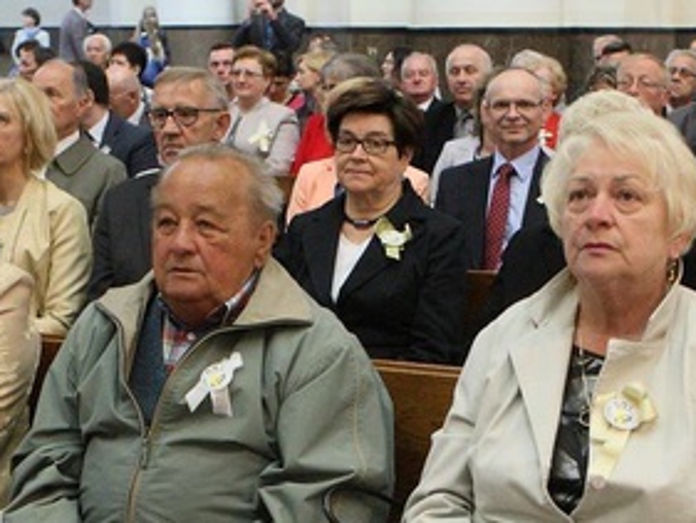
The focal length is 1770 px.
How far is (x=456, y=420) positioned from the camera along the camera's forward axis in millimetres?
3095

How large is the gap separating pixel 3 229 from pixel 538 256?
61.3 inches

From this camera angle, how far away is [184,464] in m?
3.25

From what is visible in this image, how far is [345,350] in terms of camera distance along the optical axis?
10.8 feet

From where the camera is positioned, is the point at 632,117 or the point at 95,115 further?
the point at 95,115

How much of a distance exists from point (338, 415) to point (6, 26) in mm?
20454

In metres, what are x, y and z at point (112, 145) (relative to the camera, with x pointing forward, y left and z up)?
(7.62, 1.00, 0.49)

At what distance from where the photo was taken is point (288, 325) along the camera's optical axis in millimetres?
3318

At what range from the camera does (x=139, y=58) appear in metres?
10.7

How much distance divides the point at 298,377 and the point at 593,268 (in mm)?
618

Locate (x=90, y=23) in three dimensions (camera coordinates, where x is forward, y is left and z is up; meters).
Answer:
(20.57, 2.94, 2.70)

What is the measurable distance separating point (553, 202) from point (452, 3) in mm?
8606

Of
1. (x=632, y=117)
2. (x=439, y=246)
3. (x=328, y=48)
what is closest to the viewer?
(x=632, y=117)

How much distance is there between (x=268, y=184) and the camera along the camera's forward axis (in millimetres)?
3521

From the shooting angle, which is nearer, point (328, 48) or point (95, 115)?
point (95, 115)

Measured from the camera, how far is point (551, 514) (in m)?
2.90

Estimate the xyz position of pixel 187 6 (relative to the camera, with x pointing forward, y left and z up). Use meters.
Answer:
(17.66, 1.58, 2.49)

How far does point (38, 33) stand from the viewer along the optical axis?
21235mm

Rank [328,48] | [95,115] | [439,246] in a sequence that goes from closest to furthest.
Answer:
[439,246], [95,115], [328,48]

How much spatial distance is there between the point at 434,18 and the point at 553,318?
8669 mm

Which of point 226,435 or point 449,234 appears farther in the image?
point 449,234

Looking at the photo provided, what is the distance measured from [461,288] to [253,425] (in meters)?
1.61

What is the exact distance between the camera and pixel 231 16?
17.8 m
